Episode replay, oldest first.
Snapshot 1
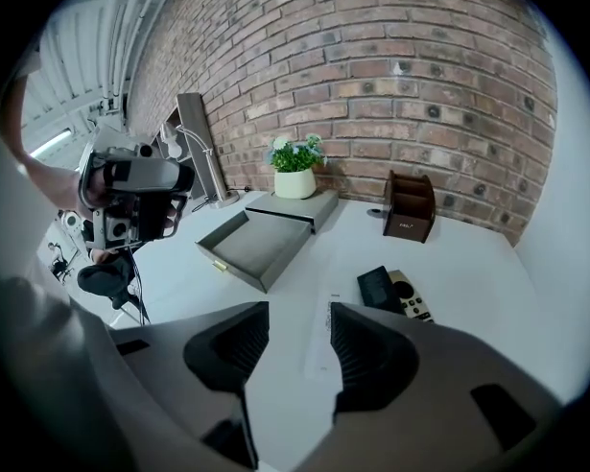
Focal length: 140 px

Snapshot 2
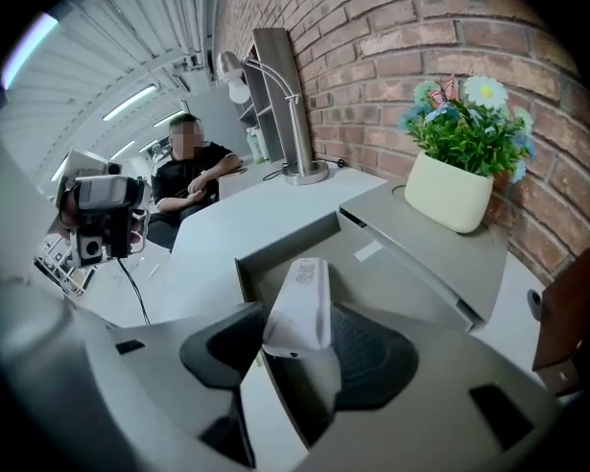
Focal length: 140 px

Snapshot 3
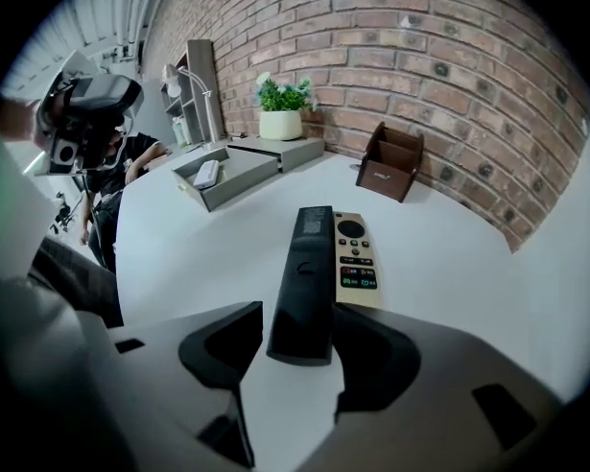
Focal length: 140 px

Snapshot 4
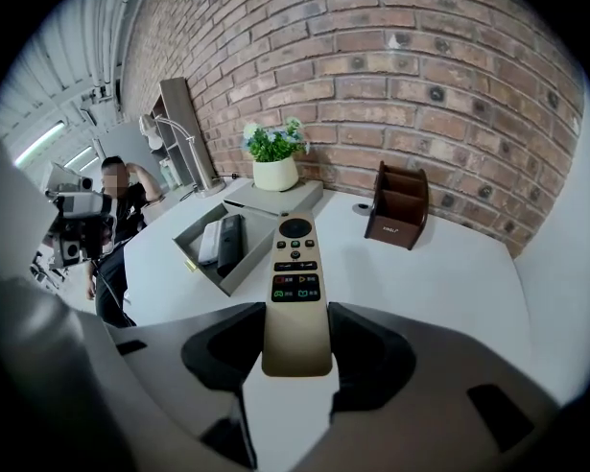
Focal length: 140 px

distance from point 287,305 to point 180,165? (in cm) roughly 109 centimetres
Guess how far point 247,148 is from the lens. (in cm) roughly 32 centimetres
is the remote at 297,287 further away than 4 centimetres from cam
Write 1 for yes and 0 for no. 1
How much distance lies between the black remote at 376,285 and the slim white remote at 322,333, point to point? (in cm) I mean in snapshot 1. roughly 10 centimetres
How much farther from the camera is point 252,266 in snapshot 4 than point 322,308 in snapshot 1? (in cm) 6 centimetres
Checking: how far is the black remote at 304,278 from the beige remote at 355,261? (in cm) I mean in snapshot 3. roughly 6 centimetres
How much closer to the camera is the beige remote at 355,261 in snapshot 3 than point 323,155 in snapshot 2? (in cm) 42 centimetres
